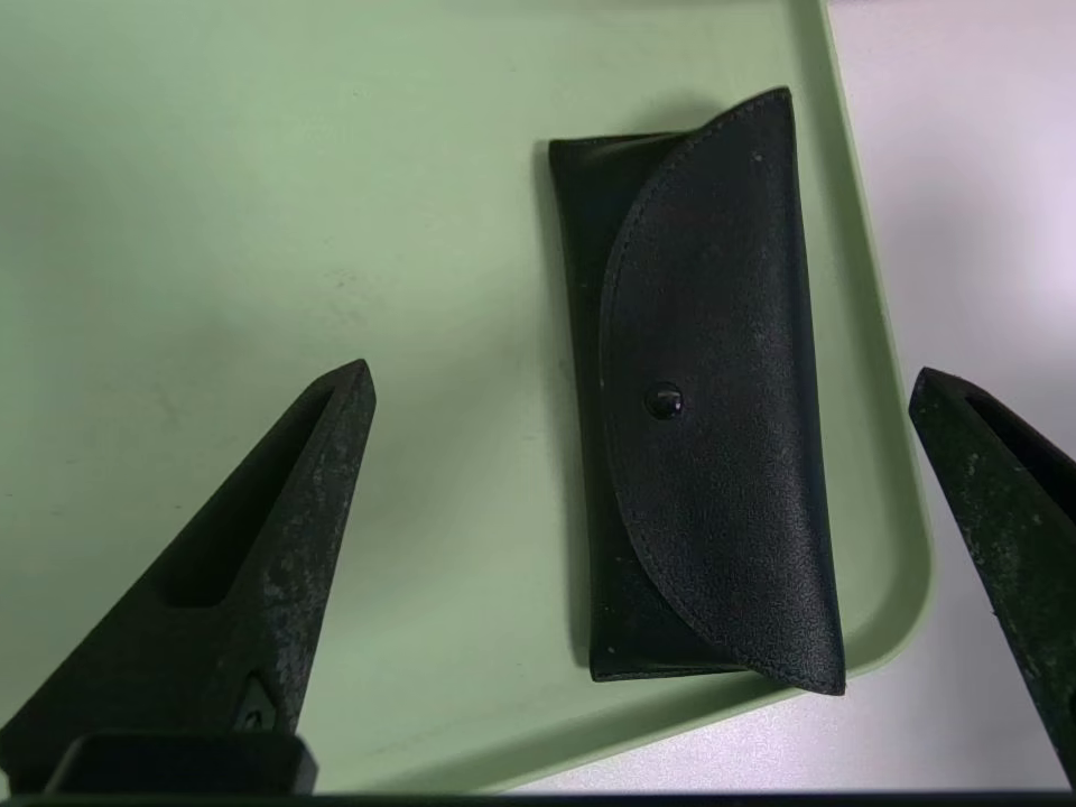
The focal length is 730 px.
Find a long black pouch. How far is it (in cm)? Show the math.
Pixel: (704, 391)
Opposite edges: (674, 132), (718, 673)
Span in the image = sqrt((718 - 674)^2 + (673 - 132)^2) = 543 px
Real span ≈ 15.4 cm
Depth = focal length * real span / span in the image = 730 * 15.4 / 543 = 20.7 cm
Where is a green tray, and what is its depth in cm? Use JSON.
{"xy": [149, 224], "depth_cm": 20.1}
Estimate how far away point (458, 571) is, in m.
0.216
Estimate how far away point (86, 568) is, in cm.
19.2
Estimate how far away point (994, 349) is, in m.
0.267
